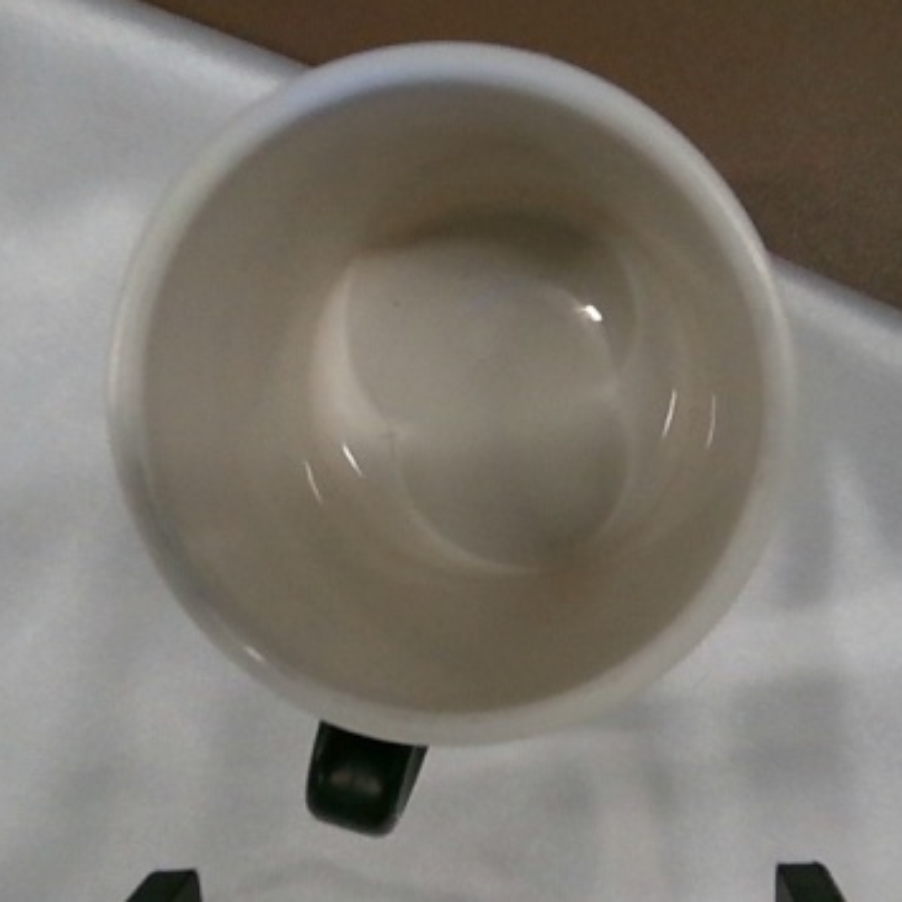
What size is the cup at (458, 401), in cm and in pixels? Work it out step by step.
Actual size: about 12.3 cm
Endpoints: (266, 99), (641, 687)
Size in the image = sqrt((641 - 266)^2 + (687 - 99)^2) = 697 px
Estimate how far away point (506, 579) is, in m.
0.223
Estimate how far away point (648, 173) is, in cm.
19.9
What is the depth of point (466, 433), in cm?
22.3
